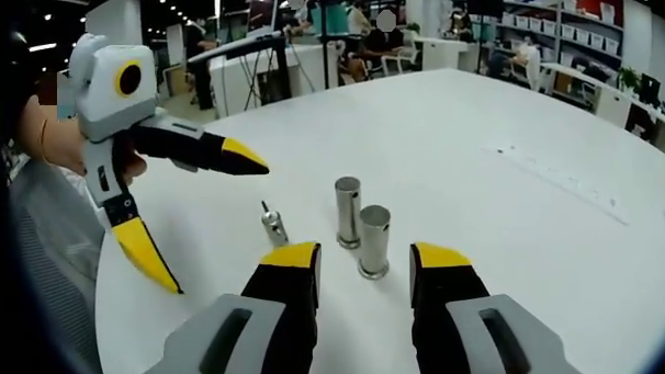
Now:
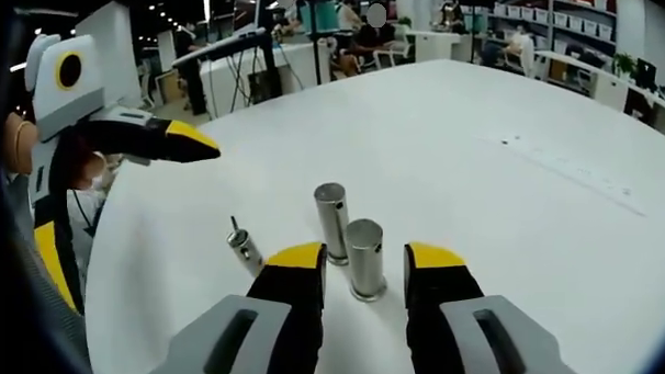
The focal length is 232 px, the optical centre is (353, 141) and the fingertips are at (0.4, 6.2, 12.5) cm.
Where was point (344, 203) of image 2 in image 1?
[358, 193]
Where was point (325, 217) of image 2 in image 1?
[342, 204]
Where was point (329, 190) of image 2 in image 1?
[347, 182]
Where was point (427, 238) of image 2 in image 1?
[433, 239]
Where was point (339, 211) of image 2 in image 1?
[354, 199]
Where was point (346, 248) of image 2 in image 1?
[358, 231]
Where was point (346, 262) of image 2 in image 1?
[356, 245]
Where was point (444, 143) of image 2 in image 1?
[448, 149]
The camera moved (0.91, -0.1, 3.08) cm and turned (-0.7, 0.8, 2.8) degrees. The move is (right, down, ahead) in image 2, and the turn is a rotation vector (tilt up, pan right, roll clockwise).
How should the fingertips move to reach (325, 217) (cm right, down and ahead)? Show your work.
Match in image 1: (342, 204)
Lens distortion: small
With the camera's turn undone = (342, 204) rotated by (0.7, -0.8, -2.8) degrees = (342, 202)
Parallax in x = 342 - 325 = 17 px
Pixels from centre = 342 - 353 = -11 px
Depth = (focal length × move right - pixels from centre × move ahead) / parallax = (232 × 0.91 - (-11) × 3.08) / 17 = (211.12 - (-33.88)) / 17 = 245 / 17 = 14.4 cm
Right of the camera ≈ -1.8 cm
Down from the camera ≈ 5.0 cm
Offset = (right, down, depth) - fingertips = (-1.8, 5.0, 14.4) - (0.4, 6.2, 12.5) = (-2.2, -1.2, 1.9) cm
Is that point where the fingertips would close? no
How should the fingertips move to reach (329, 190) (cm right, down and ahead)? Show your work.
Match in image 1: (347, 182)
Lens distortion: small
With the camera's turn undone = (347, 182) rotated by (0.7, -0.8, -2.8) degrees = (346, 179)
Parallax in x = 346 - 329 = 17 px
Pixels from centre = 346 - 353 = -7 px
Depth = (focal length × move right - pixels from centre × move ahead) / parallax = (232 × 0.91 - (-7) × 3.08) / 17 = (211.12 - (-21.56)) / 17 = 232.68 / 17 = 13.7 cm
Right of the camera = (x - centre x) × depth / focal length = (329 - 353) × 13.7 / 232 = -1.4 cm
Down from the camera = (y - centre y) × depth / focal length = (190 - 141) × 13.7 / 232 = 2.9 cm
Offset = (right, down, depth) - fingertips = (-1.4, 2.9, 13.7) - (0.4, 6.2, 12.5) = (-1.8, -3.3, 1.2) cm
Is that point where the fingertips would close? no
